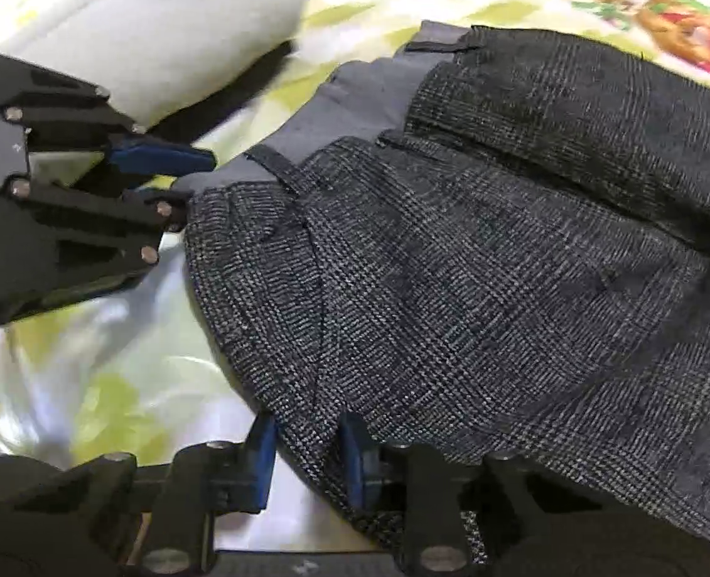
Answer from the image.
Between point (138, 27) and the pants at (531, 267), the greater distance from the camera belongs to point (138, 27).
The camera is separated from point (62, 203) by 136 mm.
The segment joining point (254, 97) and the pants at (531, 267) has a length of 214 mm.
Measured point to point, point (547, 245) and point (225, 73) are 216 mm apart.
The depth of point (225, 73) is 268 mm.
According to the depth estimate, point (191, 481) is 76 mm from the camera.
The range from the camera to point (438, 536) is 62 mm.
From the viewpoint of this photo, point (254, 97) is 294 mm away.
